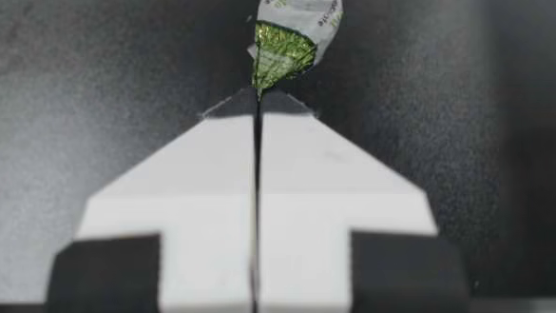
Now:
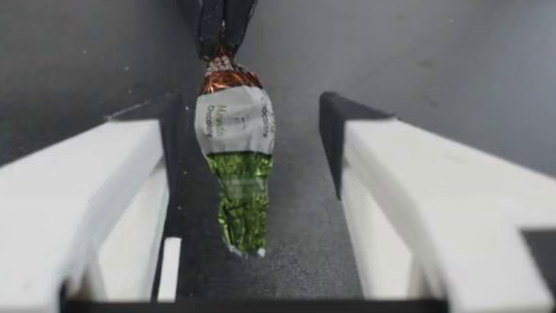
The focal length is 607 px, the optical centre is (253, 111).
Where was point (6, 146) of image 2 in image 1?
[123, 41]
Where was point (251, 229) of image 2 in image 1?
moved
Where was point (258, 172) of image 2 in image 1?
moved
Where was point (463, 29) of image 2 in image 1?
out of view
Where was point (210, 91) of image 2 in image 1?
moved
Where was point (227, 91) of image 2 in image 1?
moved
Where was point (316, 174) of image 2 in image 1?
[427, 16]
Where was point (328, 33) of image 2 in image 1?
out of view
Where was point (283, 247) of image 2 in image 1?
[401, 97]
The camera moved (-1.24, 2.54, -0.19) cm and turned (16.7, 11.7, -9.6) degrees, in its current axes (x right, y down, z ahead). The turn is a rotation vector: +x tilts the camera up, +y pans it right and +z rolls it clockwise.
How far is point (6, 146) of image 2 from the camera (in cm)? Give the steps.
Match in image 1: (123, 41)
Lens distortion: small
With the camera's turn undone = (123, 41) rotated by (-16.7, -11.7, 9.6) degrees = (-16, 187)
Parallax in y = 187 − 146 = 41 px
Pixels from centre = 187 − 111 = 76 px
Depth = (focal length × move down − pixels from centre × move ahead) / parallax = (607 × 2.54 − 76 × (-0.19)) / 41 = (1541.78 − (-14.44)) / 41 = 1556.22 / 41 = 38.0 cm
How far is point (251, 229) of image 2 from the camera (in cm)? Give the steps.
Match in image 1: it moved, so can't triangulate
Estimated depth ≈ 14.3 cm
